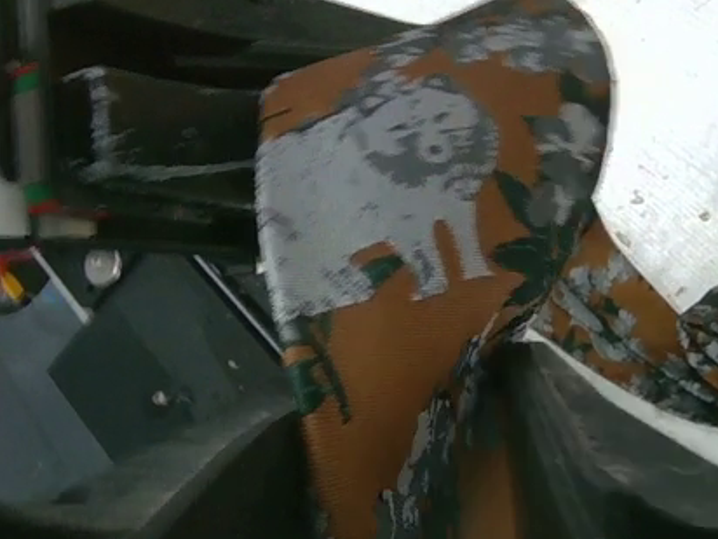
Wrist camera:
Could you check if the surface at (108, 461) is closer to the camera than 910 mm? yes
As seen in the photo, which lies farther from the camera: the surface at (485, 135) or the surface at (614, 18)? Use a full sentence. Depth comparison of the surface at (485, 135) and the surface at (614, 18): the farther is the surface at (614, 18).
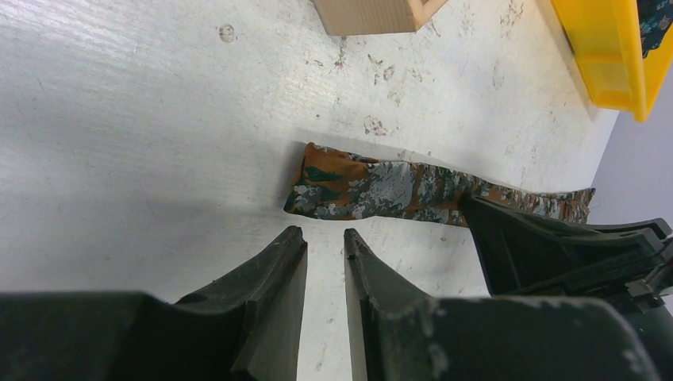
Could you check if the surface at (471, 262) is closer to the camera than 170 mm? no
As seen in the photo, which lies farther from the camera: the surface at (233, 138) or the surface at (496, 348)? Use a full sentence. Depth comparison of the surface at (233, 138) and the surface at (496, 348): the farther is the surface at (233, 138).
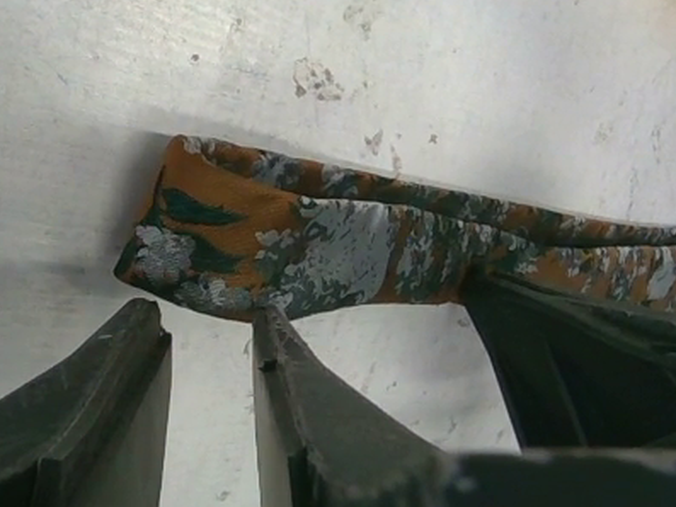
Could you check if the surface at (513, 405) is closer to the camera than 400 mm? yes
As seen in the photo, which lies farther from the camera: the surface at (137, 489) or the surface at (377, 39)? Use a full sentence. Depth comparison of the surface at (137, 489) and the surface at (377, 39): the farther is the surface at (377, 39).
